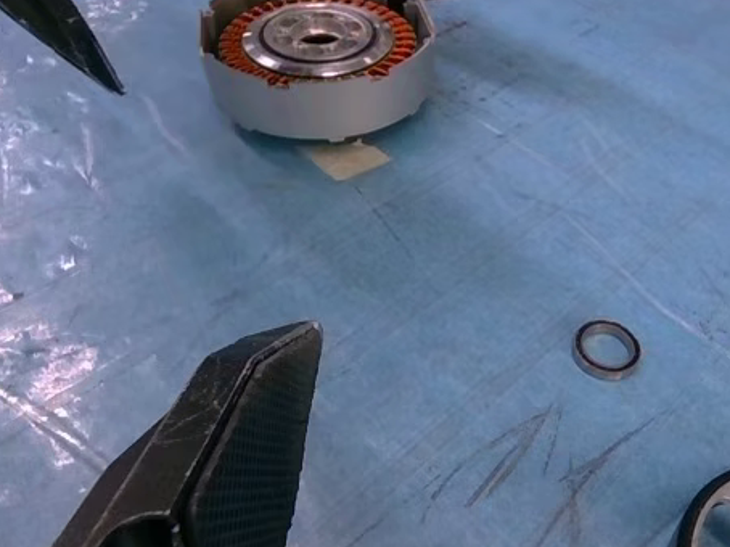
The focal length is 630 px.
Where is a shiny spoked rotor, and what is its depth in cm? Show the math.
Position in the image: (296, 37)
Edge pixels: (220, 48), (412, 28)
Size in pixels = √((412 - 220)² + (48 - 28)²) = 193 px
Actual size ≈ 7.8 cm
Depth = focal length × actual size / size in pixels = 630 × 7.8 / 193 = 25.5 cm
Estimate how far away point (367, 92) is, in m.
0.237
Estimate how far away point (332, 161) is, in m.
0.248
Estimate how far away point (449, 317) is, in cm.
19.9
